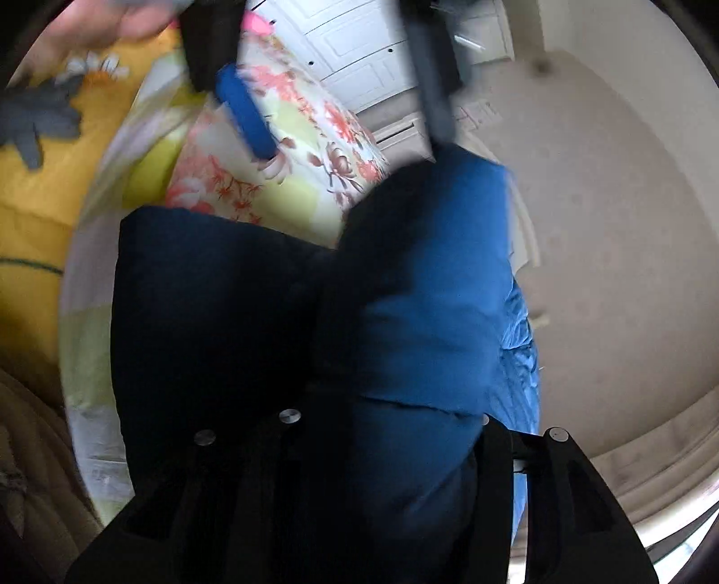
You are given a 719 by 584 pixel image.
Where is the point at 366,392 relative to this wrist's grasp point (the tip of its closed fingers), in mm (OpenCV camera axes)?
(0, -8, -48)

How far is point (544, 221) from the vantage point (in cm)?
116.2

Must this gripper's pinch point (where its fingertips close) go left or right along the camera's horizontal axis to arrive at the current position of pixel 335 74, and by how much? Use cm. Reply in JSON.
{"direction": "left", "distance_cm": 18.5}

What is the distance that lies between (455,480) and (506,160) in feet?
5.58

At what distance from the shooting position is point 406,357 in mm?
82

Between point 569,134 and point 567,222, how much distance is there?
2.158ft

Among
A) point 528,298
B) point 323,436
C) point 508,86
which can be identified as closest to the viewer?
point 323,436

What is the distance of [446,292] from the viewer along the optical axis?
0.09 m

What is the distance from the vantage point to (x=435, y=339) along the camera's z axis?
0.08m

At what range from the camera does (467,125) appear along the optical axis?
1.45m

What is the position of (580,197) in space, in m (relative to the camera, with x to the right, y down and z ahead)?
(1.183, -0.538, 1.083)

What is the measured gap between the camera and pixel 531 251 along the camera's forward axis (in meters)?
1.16

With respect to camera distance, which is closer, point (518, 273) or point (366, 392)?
point (366, 392)

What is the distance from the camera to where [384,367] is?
0.270ft

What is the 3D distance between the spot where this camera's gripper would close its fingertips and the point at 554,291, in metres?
1.33

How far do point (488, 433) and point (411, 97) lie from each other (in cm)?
220.8

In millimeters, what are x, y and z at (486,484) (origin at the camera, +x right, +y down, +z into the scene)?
(31, 47, 52)

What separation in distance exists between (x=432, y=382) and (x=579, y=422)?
4.637 ft

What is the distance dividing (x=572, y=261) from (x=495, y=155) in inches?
29.39

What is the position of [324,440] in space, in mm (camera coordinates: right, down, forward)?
(-11, 41, 72)

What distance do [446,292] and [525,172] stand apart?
5.289ft

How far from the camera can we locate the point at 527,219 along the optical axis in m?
1.18

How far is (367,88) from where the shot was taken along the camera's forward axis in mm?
1635

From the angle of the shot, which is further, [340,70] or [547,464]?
[340,70]

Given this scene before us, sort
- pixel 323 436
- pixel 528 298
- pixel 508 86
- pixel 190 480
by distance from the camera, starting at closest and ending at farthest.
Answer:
pixel 190 480 → pixel 323 436 → pixel 528 298 → pixel 508 86

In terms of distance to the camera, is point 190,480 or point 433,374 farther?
point 433,374

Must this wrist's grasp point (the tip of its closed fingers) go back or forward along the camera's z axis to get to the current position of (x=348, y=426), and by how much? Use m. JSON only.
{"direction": "back", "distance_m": 0.056}
